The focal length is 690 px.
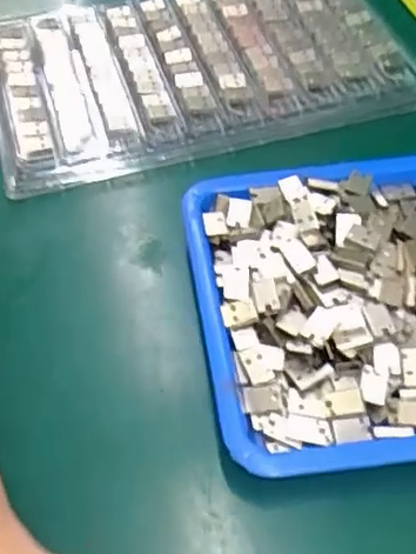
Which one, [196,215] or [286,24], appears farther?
[286,24]

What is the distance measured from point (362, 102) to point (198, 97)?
0.366ft

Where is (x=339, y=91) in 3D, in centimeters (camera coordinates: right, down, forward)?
(8.9, -12.7, 46.6)

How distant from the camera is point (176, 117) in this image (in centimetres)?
45.0

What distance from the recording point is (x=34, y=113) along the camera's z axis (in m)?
0.445

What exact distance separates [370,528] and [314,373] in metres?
0.071

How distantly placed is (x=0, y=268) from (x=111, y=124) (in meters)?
0.124

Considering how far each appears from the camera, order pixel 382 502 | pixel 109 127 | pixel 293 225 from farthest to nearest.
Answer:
1. pixel 109 127
2. pixel 293 225
3. pixel 382 502

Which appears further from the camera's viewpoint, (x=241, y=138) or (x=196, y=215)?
(x=241, y=138)

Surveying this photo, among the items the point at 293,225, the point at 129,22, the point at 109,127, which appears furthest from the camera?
the point at 129,22

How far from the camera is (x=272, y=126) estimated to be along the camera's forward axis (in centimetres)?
45.4

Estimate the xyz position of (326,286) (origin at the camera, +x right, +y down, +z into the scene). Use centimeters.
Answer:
(5.9, 0.3, 35.9)

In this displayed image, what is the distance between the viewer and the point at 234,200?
396 millimetres

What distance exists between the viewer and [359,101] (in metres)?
0.467

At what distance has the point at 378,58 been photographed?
1.575 feet

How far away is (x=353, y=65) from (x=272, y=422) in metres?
0.264

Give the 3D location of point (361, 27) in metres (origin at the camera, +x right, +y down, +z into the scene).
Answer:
(0.113, -0.185, 0.503)

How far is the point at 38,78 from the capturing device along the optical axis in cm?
46.0

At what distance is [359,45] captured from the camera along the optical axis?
48.7 centimetres

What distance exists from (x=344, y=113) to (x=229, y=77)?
8.2 cm

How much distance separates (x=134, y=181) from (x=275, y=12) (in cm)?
18.1

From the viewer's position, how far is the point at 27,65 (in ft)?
1.538
